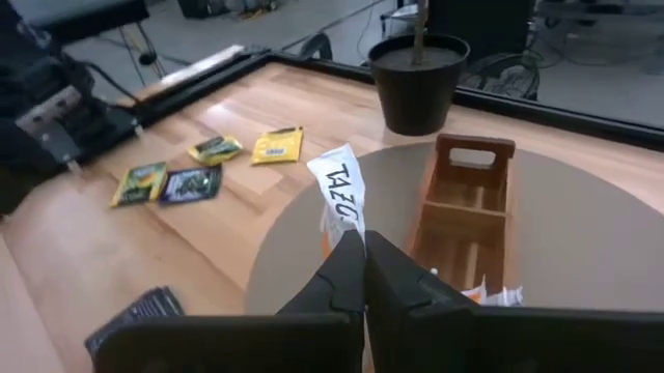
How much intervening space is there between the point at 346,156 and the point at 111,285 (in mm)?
315

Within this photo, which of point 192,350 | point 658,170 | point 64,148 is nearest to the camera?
point 192,350

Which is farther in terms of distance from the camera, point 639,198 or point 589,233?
point 639,198

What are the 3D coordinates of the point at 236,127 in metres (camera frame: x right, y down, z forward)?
(-0.146, -0.095, 0.531)

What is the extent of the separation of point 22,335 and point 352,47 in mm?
3088

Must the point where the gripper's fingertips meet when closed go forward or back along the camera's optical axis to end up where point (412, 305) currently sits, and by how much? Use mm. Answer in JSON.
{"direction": "back", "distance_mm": 47}

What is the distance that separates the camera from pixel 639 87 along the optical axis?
1.908 meters

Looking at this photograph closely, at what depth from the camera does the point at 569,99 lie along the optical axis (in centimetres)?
191.8

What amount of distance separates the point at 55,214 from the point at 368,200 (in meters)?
0.401

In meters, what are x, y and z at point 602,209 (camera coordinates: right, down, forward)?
(0.260, 0.020, 0.318)

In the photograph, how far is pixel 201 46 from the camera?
139.37 inches

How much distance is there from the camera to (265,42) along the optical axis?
3.351 meters

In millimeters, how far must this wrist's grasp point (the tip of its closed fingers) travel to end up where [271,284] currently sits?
220

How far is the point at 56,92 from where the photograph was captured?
0.439m

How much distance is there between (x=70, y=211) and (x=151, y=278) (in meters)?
0.196

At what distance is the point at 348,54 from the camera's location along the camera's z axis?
9.509ft

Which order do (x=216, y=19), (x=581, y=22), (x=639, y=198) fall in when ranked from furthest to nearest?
(x=216, y=19)
(x=581, y=22)
(x=639, y=198)

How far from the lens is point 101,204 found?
1.420 feet

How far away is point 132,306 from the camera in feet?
0.998

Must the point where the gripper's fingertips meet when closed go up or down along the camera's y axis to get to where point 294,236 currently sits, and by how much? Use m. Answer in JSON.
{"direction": "down", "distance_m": 0.031}

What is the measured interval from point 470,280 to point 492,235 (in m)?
0.042

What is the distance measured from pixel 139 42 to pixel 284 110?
2.928 ft

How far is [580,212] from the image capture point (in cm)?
31.9

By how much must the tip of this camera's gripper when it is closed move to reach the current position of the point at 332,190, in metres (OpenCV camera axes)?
(-0.009, -0.018, 0.022)

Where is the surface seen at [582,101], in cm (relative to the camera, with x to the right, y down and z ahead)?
(144.0, -49.7, 189.2)

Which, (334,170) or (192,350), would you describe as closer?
(192,350)

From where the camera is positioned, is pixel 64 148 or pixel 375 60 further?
pixel 64 148
